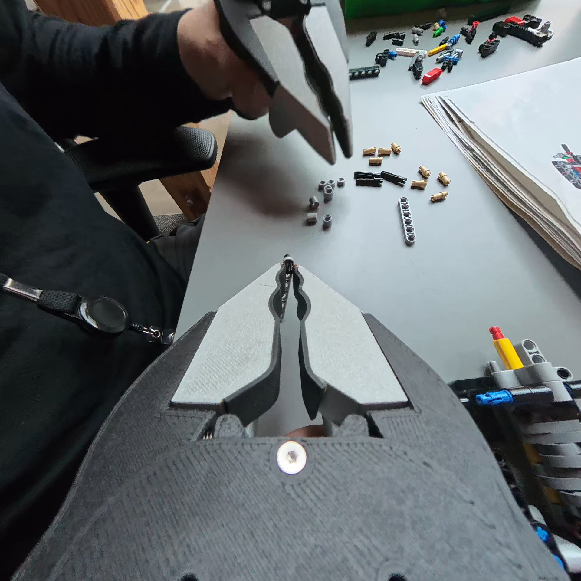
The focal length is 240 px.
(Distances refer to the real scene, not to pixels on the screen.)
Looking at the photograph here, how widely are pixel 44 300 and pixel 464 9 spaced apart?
59.8 centimetres

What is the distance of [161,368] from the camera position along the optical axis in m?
0.073

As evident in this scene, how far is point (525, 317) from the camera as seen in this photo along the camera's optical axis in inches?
6.13

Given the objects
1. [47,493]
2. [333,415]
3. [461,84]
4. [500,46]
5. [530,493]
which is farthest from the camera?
[500,46]

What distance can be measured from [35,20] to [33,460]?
38.2 cm

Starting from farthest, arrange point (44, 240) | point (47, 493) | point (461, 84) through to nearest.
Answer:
point (461, 84), point (44, 240), point (47, 493)

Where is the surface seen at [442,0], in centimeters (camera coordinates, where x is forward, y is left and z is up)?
(34.8, -21.7, 41.3)

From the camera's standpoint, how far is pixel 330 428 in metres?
0.131

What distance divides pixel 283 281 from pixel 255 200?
0.471 ft

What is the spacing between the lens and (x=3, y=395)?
0.484 ft

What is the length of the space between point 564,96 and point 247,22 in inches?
12.03

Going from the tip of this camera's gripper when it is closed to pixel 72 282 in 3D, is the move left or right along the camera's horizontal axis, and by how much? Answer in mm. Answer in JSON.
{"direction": "left", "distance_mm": 167}

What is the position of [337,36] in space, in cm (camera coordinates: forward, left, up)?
(18.1, -3.5, 18.9)

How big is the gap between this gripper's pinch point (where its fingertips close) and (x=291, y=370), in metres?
0.067

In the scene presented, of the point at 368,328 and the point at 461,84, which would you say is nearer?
the point at 368,328

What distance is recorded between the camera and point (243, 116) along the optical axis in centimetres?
24.8

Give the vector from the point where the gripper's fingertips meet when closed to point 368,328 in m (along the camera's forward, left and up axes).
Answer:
(-0.064, -0.029, -0.028)

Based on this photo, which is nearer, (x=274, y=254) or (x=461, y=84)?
(x=274, y=254)

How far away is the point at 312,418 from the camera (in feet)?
0.440

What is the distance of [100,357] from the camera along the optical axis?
0.612 ft

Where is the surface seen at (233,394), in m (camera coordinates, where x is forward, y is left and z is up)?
(0.065, 0.015, -0.028)

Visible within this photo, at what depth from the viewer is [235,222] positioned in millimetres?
227

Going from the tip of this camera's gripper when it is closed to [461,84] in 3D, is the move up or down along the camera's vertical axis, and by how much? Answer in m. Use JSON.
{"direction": "up", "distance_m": 0.215}

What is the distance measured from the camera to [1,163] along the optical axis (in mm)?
170

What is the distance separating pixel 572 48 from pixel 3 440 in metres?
0.616

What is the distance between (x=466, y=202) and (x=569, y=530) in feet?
0.661

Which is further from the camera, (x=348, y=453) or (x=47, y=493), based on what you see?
(x=47, y=493)
